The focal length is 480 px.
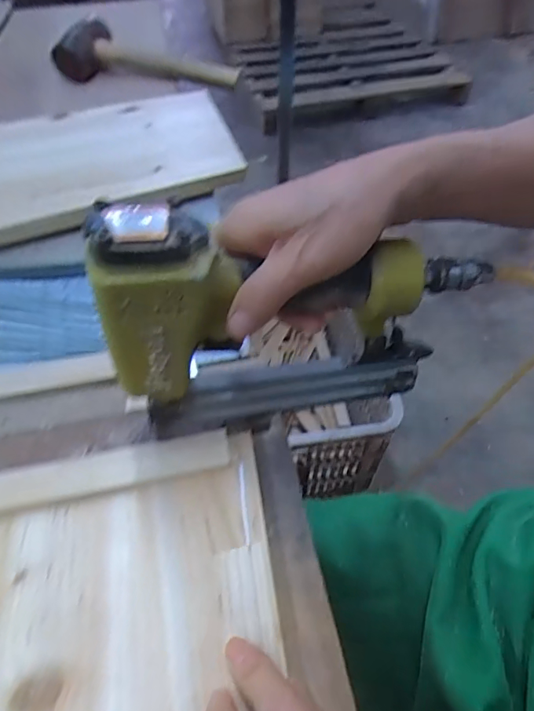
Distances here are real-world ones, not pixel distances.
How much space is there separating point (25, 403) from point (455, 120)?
230.4cm

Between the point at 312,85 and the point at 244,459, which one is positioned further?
the point at 312,85

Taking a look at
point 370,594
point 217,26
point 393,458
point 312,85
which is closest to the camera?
point 370,594

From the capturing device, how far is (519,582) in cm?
35.2

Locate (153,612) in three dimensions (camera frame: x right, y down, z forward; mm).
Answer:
(-69, 157, 292)

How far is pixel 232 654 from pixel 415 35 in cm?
287.6

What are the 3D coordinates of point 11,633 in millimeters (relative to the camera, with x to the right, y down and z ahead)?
(-152, 166, 286)

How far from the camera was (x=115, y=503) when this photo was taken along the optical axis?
1.080ft

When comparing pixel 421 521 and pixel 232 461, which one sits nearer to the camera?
pixel 232 461

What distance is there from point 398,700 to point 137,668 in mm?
219

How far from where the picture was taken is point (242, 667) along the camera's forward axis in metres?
0.23

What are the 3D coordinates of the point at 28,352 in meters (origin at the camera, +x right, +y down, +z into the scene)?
(-0.210, -0.002, 0.422)

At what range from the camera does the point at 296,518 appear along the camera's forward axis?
33.0cm

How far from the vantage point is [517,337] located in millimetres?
1276

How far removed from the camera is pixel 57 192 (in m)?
0.52

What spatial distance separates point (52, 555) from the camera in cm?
31.3

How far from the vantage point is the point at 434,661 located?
0.33 meters

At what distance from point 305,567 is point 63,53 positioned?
31.23 inches

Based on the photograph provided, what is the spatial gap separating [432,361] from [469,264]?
1.03 meters

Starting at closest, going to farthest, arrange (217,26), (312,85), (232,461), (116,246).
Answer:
(116,246), (232,461), (312,85), (217,26)

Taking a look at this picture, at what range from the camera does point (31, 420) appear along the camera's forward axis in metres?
0.38

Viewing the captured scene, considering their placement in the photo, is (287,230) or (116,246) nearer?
(116,246)

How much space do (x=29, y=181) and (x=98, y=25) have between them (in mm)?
400
